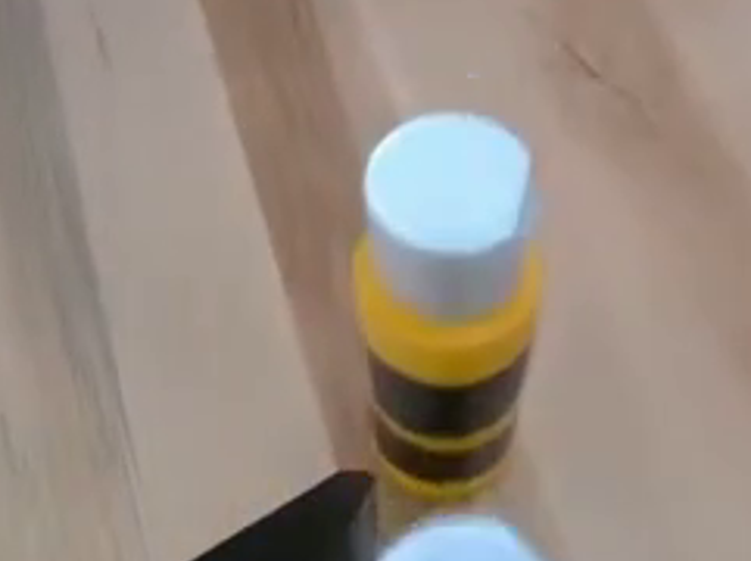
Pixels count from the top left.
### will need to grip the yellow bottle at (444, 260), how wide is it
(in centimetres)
3 centimetres.

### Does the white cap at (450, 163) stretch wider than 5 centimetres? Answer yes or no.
No.

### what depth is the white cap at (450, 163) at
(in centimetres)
16 centimetres.

